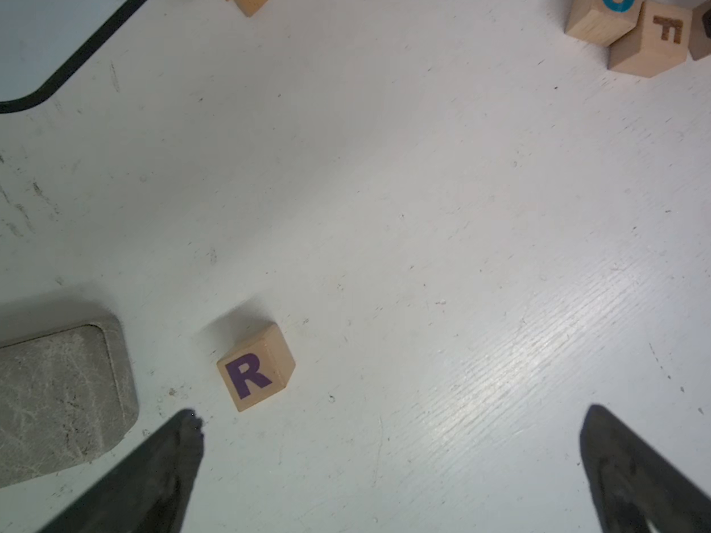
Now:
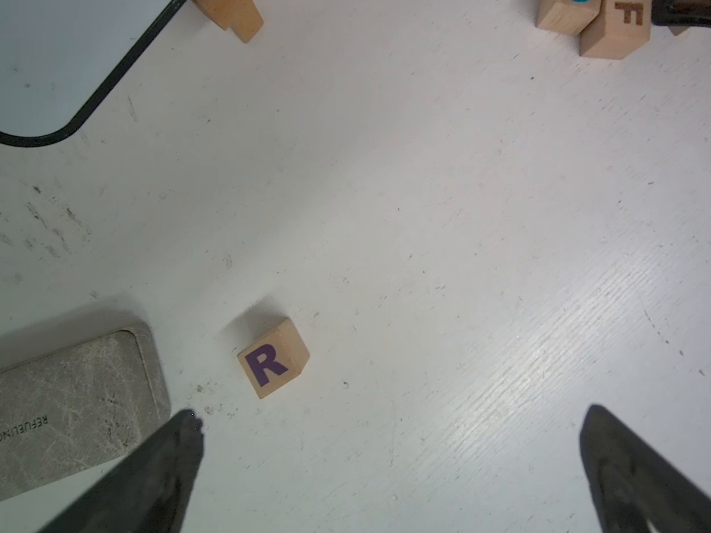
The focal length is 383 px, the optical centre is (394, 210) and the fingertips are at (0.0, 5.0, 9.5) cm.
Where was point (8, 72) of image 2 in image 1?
out of view
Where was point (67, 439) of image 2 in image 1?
[18, 443]
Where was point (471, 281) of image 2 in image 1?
[473, 299]
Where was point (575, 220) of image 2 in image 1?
[587, 244]
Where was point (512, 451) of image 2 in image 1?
[501, 479]
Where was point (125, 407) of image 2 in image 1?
[87, 411]
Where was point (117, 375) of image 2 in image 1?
[80, 376]
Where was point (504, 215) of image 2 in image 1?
[514, 232]
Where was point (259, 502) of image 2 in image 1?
[230, 517]
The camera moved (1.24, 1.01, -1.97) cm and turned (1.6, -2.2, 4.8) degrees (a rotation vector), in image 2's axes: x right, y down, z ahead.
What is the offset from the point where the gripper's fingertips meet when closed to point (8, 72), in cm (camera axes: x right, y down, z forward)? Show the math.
Same point in image 1: out of view, so can't triangulate
Depth by eye ≈ 18.0 cm
Right of the camera ≈ -18.2 cm
Down from the camera ≈ -6.1 cm
From the fingertips = (right, down, depth) - fingertips = (-18.2, -6.1, 18.0) - (0.0, 5.0, 9.5) = (-18.2, -11.1, 8.5) cm
Between the fingers? no
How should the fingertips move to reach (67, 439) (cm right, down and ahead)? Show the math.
Same point in image 1: (18, 443)
Lens distortion: small
With the camera's turn undone = (18, 443) rotated by (-1.6, 2.2, -4.8) degrees = (60, 479)
Shift in y = 479 - 439 = 40 px
Pixels from centre = 479 - 210 = 269 px
Depth = (focal length × move down - pixels from centre × move ahead) / shift = (383 × 1.01 - 269 × (-1.97)) / 40 = (386.83 - (-529.93)) / 40 = 916.76 / 40 = 22.9 cm
Right of the camera ≈ -19.6 cm
Down from the camera ≈ 12.9 cm
From the fingertips = (right, down, depth) - fingertips = (-19.6, 12.9, 22.9) - (0.0, 5.0, 9.5) = (-19.6, 7.9, 13.4) cm
Between the fingers? no
